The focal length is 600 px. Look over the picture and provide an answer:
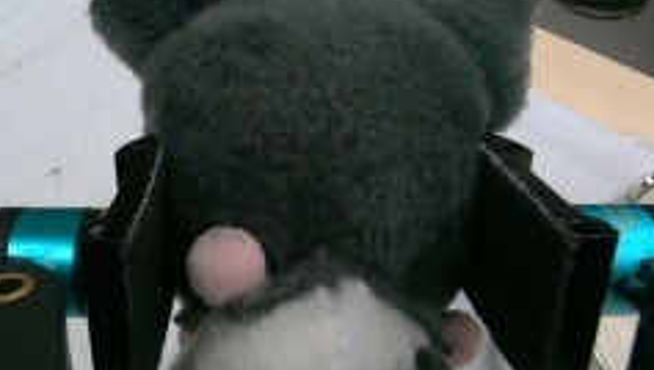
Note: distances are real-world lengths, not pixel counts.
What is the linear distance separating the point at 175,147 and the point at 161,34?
0.064 ft

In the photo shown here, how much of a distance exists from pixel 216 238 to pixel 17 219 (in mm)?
28

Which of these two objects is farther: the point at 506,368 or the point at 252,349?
the point at 506,368

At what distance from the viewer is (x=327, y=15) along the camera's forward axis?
0.266 ft

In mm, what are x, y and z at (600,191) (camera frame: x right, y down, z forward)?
(150, 3, 354)

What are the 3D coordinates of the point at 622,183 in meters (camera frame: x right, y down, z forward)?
(0.164, -0.001, 0.358)

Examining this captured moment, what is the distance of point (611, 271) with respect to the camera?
0.244 ft

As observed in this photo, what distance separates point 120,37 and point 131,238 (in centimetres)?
3.7

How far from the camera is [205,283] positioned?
0.241ft

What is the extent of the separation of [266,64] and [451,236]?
0.035m

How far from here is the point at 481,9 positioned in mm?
97

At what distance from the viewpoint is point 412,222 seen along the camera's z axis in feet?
0.264

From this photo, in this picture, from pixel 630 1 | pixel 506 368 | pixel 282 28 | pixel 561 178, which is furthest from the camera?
pixel 630 1

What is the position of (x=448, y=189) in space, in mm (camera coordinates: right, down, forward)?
(16, 0, 85)

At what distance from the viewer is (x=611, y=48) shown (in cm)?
134.1

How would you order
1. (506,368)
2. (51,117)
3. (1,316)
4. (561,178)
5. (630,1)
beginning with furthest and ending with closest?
1. (630,1)
2. (51,117)
3. (561,178)
4. (506,368)
5. (1,316)

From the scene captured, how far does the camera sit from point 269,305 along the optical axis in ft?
0.240

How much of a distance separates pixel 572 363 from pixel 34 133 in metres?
0.380

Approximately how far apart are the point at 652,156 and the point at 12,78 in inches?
16.63

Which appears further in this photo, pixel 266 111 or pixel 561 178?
pixel 561 178

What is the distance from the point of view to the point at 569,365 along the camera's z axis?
3.10 inches

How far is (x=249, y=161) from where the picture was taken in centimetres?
7.6

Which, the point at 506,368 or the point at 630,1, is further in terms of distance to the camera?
the point at 630,1
